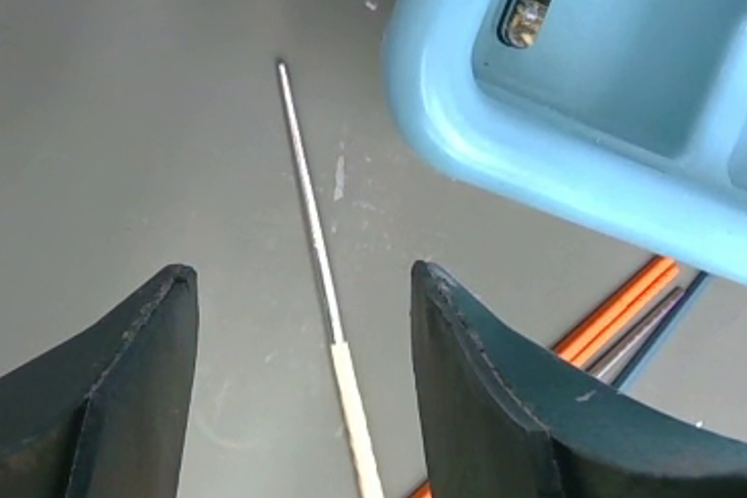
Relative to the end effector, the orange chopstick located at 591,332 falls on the right.
